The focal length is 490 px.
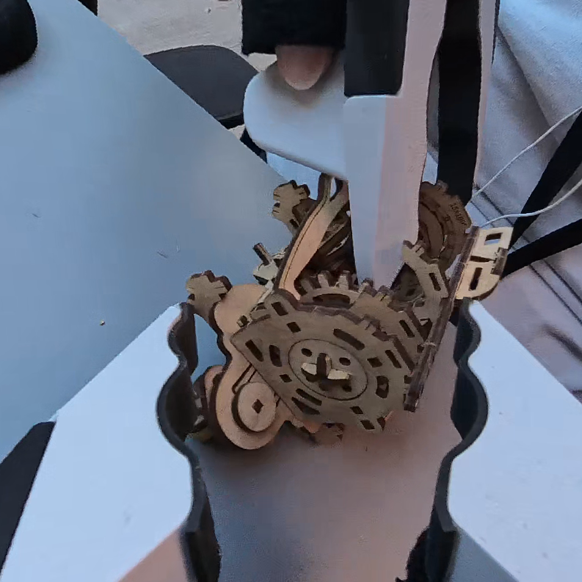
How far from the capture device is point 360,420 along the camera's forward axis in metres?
0.143

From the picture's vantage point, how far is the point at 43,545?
68 millimetres

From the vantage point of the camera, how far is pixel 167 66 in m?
0.480

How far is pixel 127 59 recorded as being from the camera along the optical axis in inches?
10.77

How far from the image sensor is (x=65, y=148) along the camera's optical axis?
22.3cm

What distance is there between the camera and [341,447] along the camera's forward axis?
17.8 centimetres

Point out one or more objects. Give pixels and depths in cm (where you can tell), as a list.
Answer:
- white string (549,132)
- wooden model (314,363): 13.4 cm

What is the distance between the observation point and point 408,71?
12.5cm

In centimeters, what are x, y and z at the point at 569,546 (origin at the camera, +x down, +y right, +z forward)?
(3.5, 3.9, 6.1)

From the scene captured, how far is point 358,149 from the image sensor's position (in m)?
0.133
